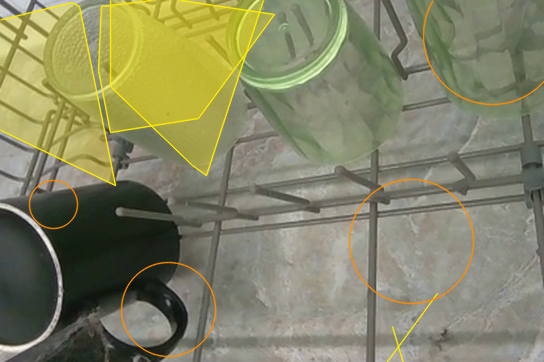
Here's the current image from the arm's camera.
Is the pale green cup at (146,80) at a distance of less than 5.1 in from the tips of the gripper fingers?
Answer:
no
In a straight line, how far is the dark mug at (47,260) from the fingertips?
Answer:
roughly 8.7 in
